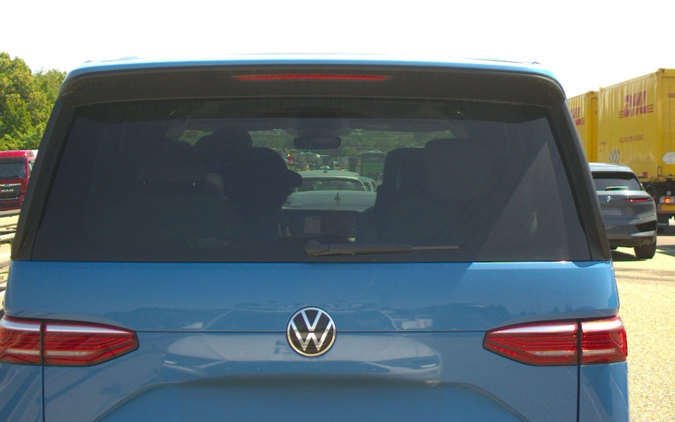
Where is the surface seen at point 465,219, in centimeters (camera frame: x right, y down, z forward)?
(35, 2, 395)

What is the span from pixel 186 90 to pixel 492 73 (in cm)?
91

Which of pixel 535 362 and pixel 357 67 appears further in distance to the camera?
pixel 357 67

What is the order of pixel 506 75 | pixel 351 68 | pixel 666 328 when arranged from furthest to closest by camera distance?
pixel 666 328
pixel 506 75
pixel 351 68

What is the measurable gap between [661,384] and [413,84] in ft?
23.1

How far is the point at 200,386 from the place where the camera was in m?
3.79

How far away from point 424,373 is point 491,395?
0.19 m

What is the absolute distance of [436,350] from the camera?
12.4 ft

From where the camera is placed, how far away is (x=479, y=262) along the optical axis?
12.5 ft

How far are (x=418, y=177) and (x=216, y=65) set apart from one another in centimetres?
71

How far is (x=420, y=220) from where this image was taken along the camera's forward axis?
157 inches

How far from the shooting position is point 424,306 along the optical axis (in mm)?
3808

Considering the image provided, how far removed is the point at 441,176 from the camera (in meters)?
4.01

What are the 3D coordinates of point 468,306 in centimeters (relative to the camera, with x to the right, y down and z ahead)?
(35, 25, 381)

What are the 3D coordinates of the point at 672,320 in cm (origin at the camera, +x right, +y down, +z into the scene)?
(347, 112, 1477)

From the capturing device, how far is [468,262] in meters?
3.80

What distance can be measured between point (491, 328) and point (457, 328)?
0.09m

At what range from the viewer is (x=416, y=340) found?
3.74m

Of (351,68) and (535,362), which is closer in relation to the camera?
(535,362)

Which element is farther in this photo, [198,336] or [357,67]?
[357,67]

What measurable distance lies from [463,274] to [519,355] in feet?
0.85

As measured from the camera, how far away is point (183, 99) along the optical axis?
12.6ft

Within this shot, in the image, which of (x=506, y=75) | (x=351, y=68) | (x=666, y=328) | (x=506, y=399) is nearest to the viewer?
(x=506, y=399)
